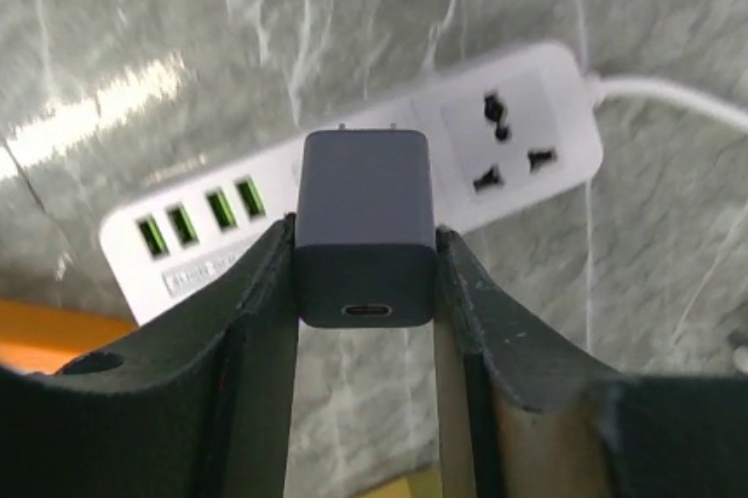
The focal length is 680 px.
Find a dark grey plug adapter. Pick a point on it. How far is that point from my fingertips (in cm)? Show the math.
Where the fingertips would meet: pixel (373, 241), depth ≈ 14.9 cm
Dark grey plug adapter: pixel (365, 226), depth ≈ 13.0 cm
Ahead = object depth − fingertip depth = 13.0 − 14.9 = -1.9 cm
Right of the fingertips ≈ -0.1 cm
Down from the fingertips ≈ -0.5 cm
Distance = √(ahead² + right² + down²) = √((-1.9)² + (-0.1)² + (-0.5)²) = 2.0 cm
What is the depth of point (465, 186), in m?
0.22
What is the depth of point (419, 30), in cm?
24.0
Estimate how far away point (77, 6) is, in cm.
21.9
